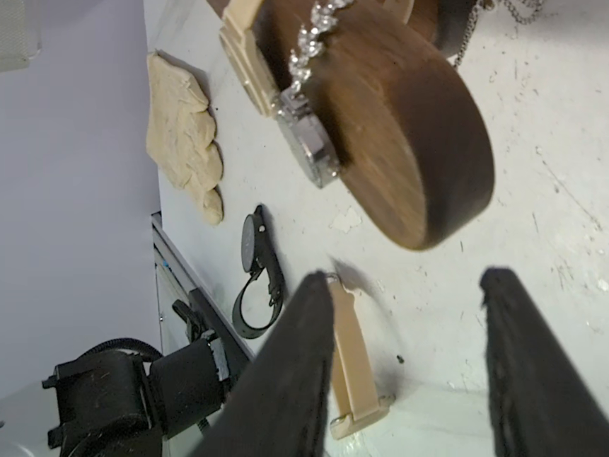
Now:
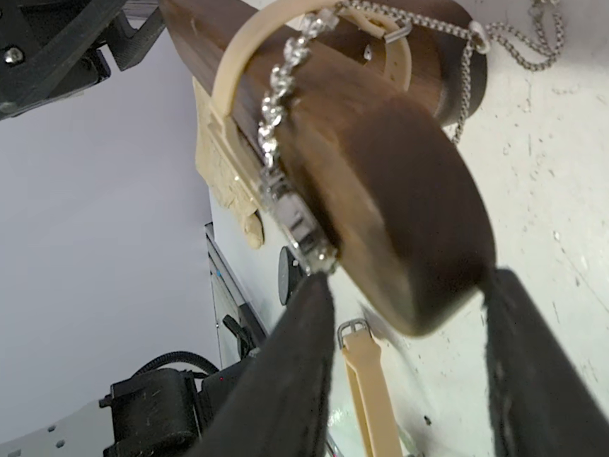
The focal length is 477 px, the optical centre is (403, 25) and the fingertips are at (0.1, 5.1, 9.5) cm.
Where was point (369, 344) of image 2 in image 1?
[342, 294]
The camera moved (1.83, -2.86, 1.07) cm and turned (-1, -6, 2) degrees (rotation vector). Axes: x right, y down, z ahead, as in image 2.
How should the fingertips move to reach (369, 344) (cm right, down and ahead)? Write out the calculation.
Same point in image 1: (342, 294)
Lens distortion: small
Corrected for the turn = (342, 294) rotated by (1, 6, -2) degrees = (402, 282)
Disparity in y = 282 - 344 = -62 px
Pixels from centre = 282 - 25 = 257 px
Depth = (focal length · move down - pixels from centre · move ahead) / disparity = (477 · (-2.86) - 257 · 1.07) / (-62) = (-1364.22 - 274.99) / (-62) = -1639.21 / (-62) = 26.4 cm
Right of the camera ≈ -1.9 cm
Down from the camera ≈ 16.5 cm
From the fingertips = (right, down, depth) - fingertips = (-1.9, 16.5, 26.4) - (0.1, 5.1, 9.5) = (-2.0, 11.4, 16.9) cm
Between the fingers? no
